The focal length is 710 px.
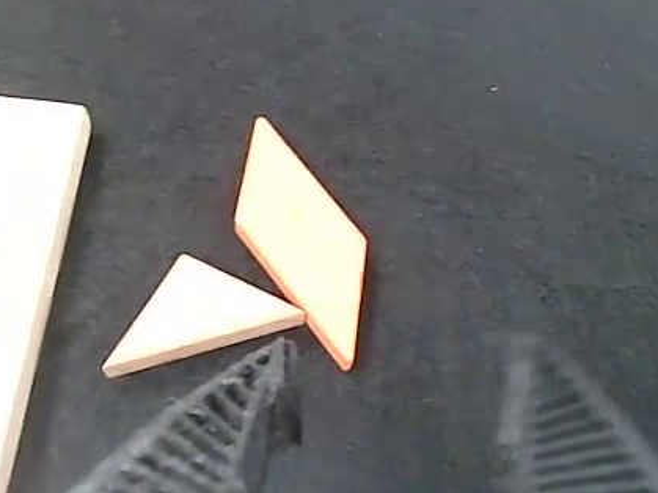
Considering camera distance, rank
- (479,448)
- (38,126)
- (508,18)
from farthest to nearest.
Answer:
1. (508,18)
2. (38,126)
3. (479,448)

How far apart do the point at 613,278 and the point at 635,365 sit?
2.3 centimetres

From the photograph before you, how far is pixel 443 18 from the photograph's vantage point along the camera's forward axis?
223mm

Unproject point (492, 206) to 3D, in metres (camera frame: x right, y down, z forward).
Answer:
(0.045, -0.011, 0.194)

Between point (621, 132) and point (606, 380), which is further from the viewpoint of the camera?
point (621, 132)

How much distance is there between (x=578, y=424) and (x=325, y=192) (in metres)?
0.105

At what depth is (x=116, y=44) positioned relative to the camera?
0.208 m

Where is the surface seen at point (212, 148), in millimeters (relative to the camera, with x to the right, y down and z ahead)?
(-32, -27, 196)

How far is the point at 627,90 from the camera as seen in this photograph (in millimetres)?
216

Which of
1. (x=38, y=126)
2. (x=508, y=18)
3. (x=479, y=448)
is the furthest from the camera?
(x=508, y=18)

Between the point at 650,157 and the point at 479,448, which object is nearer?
the point at 479,448

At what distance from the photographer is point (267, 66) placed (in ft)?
0.686

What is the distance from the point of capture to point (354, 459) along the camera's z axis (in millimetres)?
163

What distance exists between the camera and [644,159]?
0.206 meters

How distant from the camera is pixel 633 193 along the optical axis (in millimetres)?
201

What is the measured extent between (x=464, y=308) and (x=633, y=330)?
0.044 m

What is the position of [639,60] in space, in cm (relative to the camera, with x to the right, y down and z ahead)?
(9.8, -5.9, 22.2)

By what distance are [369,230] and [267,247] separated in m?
0.030

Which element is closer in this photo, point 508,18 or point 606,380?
point 606,380

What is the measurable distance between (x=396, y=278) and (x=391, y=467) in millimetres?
46

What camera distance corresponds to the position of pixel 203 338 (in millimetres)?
167

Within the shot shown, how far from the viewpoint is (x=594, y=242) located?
0.192 metres

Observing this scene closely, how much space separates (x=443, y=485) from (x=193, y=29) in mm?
145
